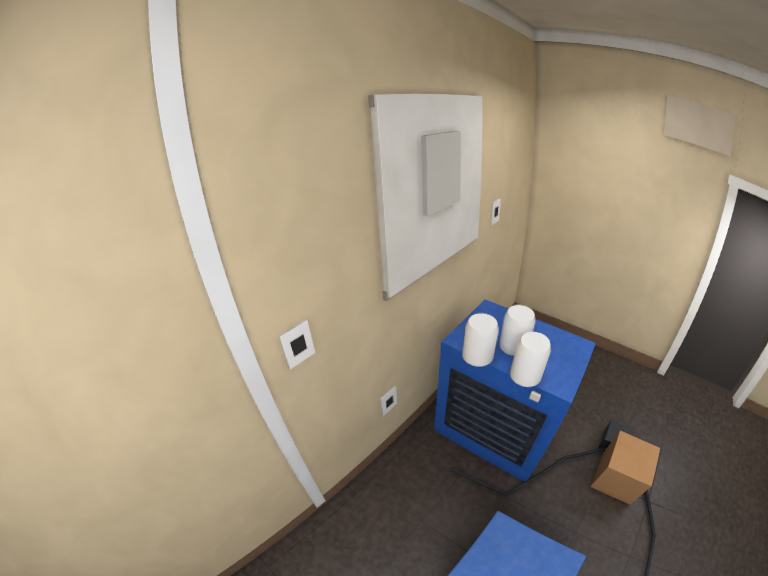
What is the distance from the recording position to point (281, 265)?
114.7 cm

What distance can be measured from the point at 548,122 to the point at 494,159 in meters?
0.960

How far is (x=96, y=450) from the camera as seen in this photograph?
28.65 inches

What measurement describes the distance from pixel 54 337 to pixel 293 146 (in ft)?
3.157

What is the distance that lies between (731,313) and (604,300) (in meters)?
1.447

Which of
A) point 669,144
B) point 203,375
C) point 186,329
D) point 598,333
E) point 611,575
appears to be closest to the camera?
point 186,329

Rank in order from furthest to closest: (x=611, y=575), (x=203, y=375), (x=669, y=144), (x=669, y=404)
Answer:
(x=669, y=404) > (x=669, y=144) > (x=611, y=575) > (x=203, y=375)

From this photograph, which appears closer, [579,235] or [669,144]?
[669,144]

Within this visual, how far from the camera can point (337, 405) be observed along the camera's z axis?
1.676 metres

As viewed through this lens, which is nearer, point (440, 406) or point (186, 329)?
point (186, 329)

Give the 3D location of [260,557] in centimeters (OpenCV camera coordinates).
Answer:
(-80.8, 176.3, 156.0)

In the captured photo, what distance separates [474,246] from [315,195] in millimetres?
1446

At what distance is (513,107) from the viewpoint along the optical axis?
7.010 feet

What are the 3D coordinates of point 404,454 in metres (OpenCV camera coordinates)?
(0.154, 1.247, 2.270)

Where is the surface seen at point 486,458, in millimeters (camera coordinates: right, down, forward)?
(753, 1253, 2138)

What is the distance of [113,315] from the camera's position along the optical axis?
28.58 inches

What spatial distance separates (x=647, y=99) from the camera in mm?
1747

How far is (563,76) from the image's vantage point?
215.0 cm

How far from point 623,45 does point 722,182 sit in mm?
1346

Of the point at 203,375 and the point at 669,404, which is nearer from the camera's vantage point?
the point at 203,375

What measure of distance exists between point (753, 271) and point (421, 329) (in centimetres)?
315.7

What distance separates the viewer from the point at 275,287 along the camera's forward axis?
1157mm

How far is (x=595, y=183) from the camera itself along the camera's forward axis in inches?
95.23
